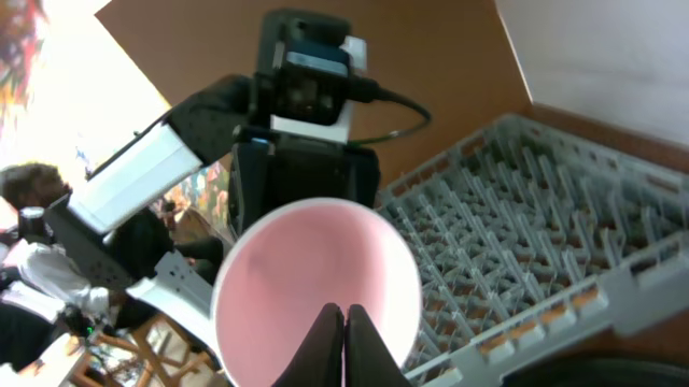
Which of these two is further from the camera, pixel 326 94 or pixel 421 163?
pixel 421 163

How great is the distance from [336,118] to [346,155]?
0.083ft

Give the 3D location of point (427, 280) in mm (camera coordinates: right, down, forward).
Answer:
(159, 160, 639)

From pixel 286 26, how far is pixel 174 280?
0.358 metres

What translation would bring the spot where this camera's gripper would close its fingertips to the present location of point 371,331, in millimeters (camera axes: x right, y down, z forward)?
(7, -5, -20)

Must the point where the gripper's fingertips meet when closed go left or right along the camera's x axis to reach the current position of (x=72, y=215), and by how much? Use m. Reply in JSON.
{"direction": "left", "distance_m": 0.300}

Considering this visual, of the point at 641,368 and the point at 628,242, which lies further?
the point at 628,242

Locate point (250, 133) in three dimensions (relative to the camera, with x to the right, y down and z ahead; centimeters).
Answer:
(-6.1, -3.9, 23.4)

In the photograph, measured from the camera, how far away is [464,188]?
30.26 inches

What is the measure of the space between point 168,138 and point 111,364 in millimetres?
2466

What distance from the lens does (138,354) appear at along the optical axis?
191.3 centimetres

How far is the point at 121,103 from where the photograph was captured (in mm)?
2326

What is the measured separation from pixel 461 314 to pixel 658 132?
19.23 inches

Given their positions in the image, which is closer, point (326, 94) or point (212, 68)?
point (326, 94)

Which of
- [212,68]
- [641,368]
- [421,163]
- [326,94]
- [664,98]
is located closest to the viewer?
[326,94]

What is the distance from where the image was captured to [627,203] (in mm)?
537

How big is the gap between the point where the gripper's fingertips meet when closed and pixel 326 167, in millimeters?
149

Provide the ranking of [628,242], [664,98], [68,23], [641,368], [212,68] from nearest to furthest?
[641,368] → [628,242] → [664,98] → [212,68] → [68,23]

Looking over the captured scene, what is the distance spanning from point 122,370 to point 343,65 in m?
2.685

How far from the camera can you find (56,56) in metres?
2.187

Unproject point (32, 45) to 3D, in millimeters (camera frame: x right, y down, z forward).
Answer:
(-1915, -914, 2152)

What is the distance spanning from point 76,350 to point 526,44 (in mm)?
1874

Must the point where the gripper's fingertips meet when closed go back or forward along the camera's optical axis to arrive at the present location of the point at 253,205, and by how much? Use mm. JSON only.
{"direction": "forward", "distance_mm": 109}

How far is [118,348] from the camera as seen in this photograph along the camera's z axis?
2081 mm

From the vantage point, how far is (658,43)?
0.527 meters

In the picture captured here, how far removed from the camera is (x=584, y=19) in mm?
633

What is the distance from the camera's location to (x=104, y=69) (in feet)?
7.366
